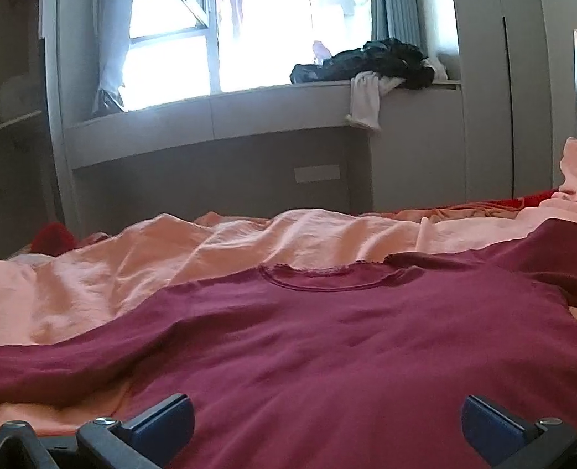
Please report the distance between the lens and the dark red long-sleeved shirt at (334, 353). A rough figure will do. 0.3 m
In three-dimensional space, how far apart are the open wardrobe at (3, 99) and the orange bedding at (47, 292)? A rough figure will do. 1.8 m
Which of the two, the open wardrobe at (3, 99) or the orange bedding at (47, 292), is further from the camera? the open wardrobe
